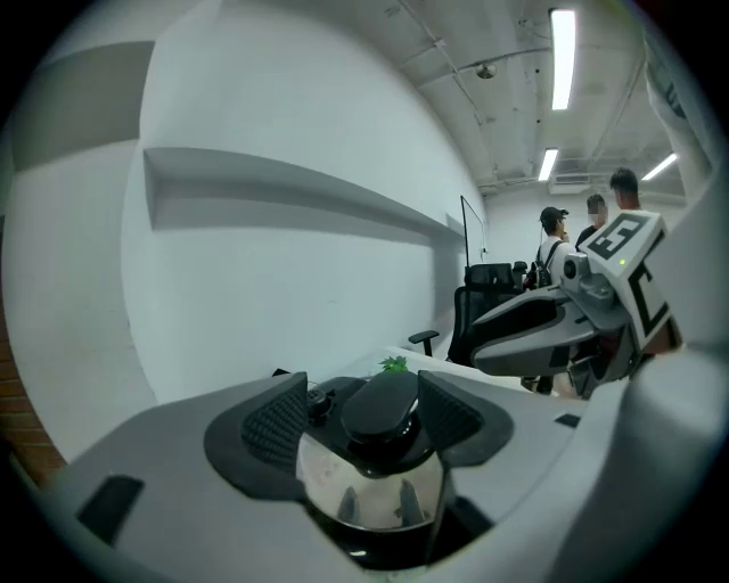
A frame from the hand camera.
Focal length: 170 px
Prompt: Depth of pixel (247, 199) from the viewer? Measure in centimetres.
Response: It's 44.8 centimetres away.

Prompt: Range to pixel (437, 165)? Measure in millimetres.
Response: 1247 millimetres or so.

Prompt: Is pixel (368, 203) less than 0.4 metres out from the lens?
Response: no

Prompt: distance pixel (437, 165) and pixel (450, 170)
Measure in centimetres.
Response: I get 49.3 centimetres.

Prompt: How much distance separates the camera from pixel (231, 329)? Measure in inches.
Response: I'd estimate 17.0 inches.

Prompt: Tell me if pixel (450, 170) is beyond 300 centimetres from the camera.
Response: no

